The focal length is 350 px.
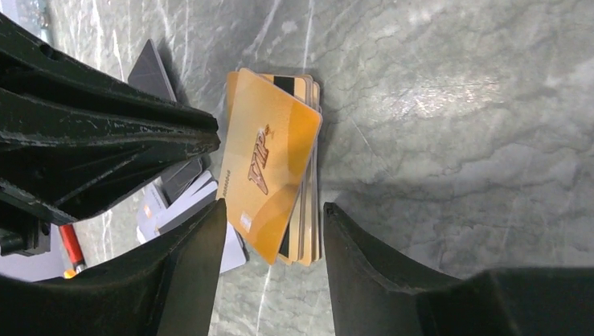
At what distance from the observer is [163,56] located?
0.230 meters

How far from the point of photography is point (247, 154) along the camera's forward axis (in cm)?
17.2

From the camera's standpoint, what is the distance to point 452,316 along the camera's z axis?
0.041 metres

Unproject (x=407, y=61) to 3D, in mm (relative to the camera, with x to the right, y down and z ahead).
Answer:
(37, -36, 117)

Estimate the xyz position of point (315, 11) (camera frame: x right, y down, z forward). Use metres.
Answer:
(0.007, -0.062, 0.139)

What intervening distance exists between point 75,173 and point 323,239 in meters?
0.114

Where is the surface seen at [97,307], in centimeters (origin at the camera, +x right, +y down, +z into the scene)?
(-2.9, 2.0, 4.9)

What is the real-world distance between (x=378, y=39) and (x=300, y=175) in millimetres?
62

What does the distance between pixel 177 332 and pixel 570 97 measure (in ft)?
0.376

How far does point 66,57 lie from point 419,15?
138 mm

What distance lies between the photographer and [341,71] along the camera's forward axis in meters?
0.136

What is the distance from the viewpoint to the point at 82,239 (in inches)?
20.41

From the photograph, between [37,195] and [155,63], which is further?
[155,63]

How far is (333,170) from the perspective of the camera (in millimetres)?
149

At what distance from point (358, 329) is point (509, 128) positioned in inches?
2.77

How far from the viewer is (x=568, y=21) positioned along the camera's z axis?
0.285ft

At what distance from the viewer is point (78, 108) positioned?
0.475 ft

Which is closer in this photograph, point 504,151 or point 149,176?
point 504,151

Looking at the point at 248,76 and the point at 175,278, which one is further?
the point at 248,76

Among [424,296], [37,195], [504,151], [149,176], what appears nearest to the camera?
[424,296]

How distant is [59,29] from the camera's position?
0.390m

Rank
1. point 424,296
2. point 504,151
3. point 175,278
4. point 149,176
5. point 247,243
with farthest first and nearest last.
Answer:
point 247,243
point 149,176
point 504,151
point 175,278
point 424,296

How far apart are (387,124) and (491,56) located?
39 millimetres
